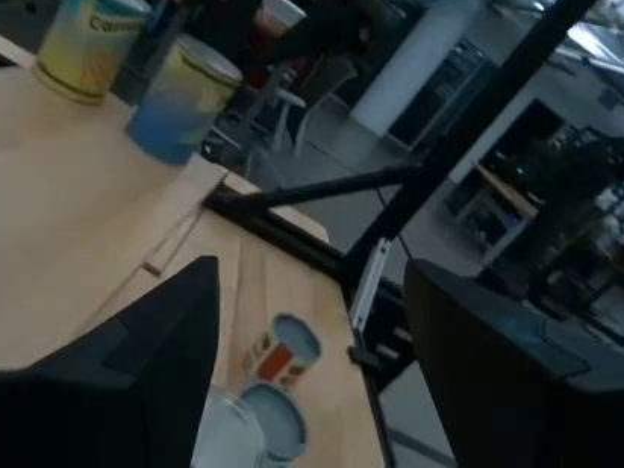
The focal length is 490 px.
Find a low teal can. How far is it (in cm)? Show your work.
Position in the image: (194, 84)
Edges: (148, 153), (214, 51)
Apparent size = √((214 - 148)² + (153 - 51)²) = 121 px
True size ≈ 10.6 cm
Depth = focal length · true size / apparent size = 490 · 10.6 / 121 = 42.9 cm
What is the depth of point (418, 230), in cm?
420.6
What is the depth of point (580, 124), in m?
4.355
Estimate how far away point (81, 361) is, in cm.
6.1
